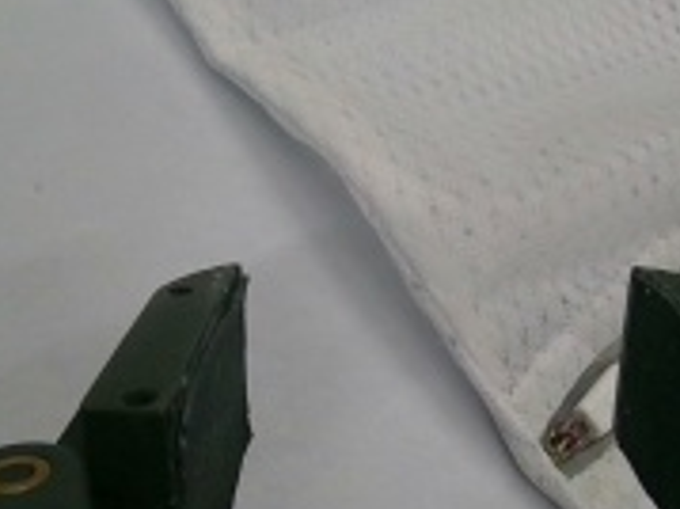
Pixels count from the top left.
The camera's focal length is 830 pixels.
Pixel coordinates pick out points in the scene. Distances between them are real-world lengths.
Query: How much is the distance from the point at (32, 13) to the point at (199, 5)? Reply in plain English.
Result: Roughly 35 mm in a straight line.
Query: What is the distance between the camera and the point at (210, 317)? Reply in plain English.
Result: The point at (210, 317) sits about 91 mm away.
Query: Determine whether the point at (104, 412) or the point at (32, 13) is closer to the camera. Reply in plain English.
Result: The point at (104, 412).
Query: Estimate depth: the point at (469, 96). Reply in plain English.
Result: Roughly 198 mm.
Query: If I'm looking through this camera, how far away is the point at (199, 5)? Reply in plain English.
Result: Roughly 185 mm.
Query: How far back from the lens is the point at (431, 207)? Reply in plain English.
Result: About 169 mm.
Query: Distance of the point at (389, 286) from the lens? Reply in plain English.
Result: It's 172 mm away.
